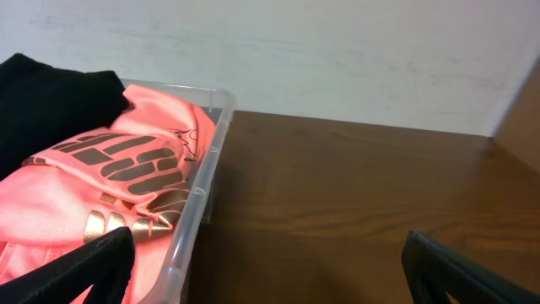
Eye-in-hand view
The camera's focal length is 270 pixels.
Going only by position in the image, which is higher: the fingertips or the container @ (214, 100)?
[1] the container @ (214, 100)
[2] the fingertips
1
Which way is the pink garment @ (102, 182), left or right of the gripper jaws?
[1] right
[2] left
2
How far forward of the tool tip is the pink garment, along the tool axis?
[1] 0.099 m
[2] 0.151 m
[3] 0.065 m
3
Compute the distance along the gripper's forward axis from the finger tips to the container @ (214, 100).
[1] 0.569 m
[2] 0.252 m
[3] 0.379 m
2
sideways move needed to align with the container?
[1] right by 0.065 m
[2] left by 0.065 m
2
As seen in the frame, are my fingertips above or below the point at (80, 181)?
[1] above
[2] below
2
